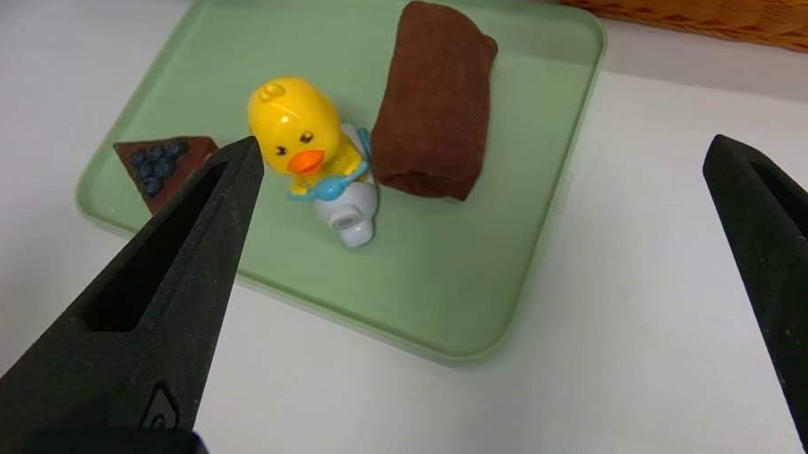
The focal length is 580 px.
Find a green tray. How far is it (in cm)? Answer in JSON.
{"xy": [424, 289], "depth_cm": 37.5}
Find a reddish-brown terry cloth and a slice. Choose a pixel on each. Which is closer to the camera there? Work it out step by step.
Reddish-brown terry cloth: at (429, 134), depth ≈ 35.3 cm
Slice: at (162, 161), depth ≈ 41.2 cm
Comparison: 35.3 < 41.2
Answer: reddish-brown terry cloth
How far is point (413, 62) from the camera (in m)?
0.368
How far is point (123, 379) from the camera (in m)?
0.066
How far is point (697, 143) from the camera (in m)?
0.375
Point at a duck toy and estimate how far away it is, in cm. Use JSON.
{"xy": [313, 147], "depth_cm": 32.9}
